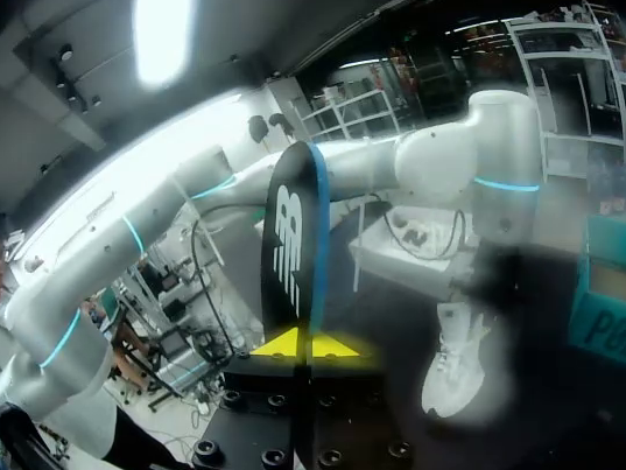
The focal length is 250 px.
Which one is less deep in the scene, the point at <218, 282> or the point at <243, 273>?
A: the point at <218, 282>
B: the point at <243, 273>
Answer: B
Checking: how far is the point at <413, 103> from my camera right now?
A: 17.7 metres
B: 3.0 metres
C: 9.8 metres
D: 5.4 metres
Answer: B
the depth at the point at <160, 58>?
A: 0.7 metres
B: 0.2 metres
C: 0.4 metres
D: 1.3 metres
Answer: D
